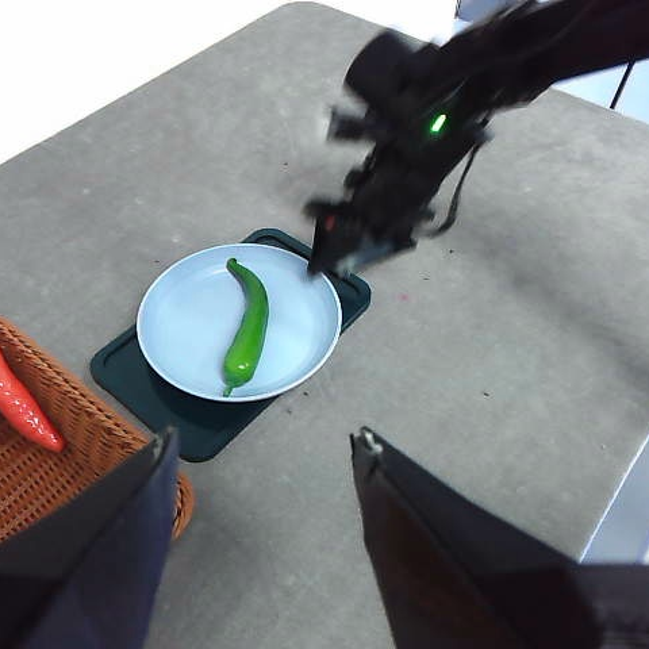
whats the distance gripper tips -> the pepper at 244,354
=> The gap from the gripper tips to the pepper at 244,354 is around 44.1 cm.
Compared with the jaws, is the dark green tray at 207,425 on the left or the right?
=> The side of the gripper that the dark green tray at 207,425 is on is the left.
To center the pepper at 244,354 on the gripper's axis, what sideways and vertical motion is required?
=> The in-plane displacement from the gripper axis to the pepper at 244,354 amounts to 2.2 cm left and 15.4 cm down.
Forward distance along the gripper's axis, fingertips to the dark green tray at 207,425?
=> The along-axis distance from the fingertips to the dark green tray at 207,425 works out to 37.0 cm.
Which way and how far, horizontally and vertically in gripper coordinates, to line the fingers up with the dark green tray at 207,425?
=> Aligning the claw with the dark green tray at 207,425 in the gripper's frame takes 5.3 cm left and 20.5 cm down.
